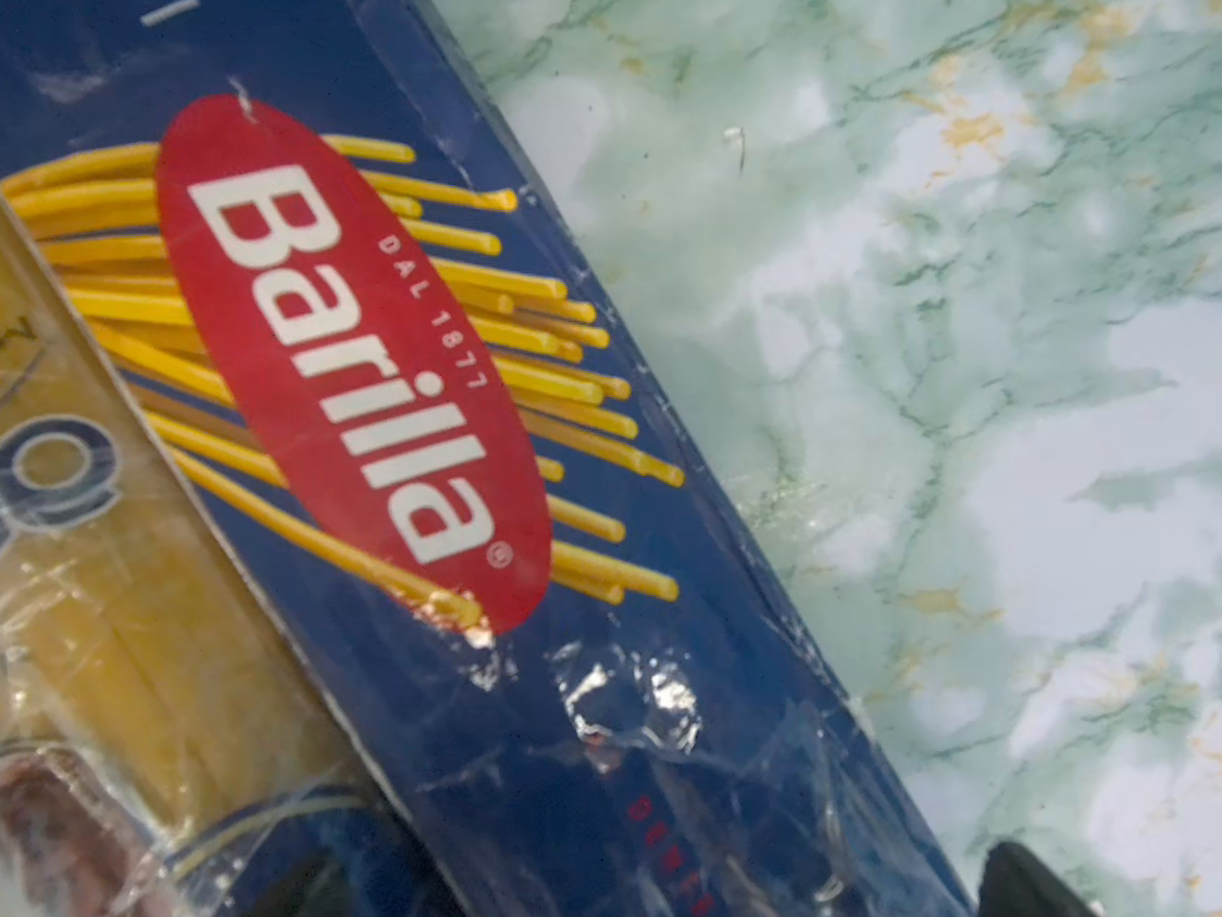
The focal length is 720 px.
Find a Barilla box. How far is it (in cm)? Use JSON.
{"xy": [158, 12], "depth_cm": 10.6}
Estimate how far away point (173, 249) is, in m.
0.102
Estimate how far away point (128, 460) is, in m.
0.114
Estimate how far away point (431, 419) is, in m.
0.103
